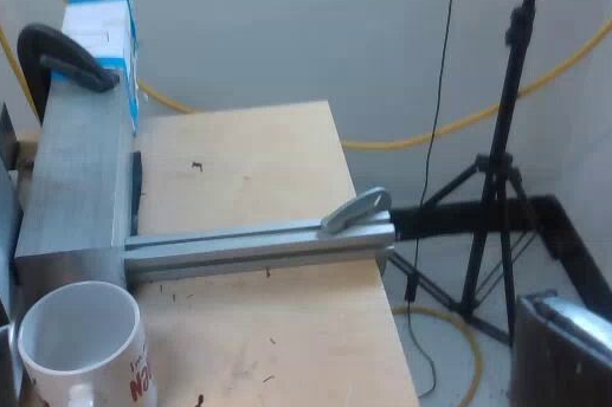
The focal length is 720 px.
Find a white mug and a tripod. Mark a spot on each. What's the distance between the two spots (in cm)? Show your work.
White mug: at (82, 341), depth ~ 53.4 cm
Tripod: at (495, 166), depth ~ 131.3 cm
Difference across the image ~ 59.7 cm
Depth difference = 131.3 - 53.4 = 77.9 cm
Total distance = sqrt(difference across the image**2 + depth difference**2) = sqrt(59.7**2 + 77.9**2) = 98.1 cm
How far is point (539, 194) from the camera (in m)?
1.737
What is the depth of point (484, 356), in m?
1.551
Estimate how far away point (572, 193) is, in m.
1.679
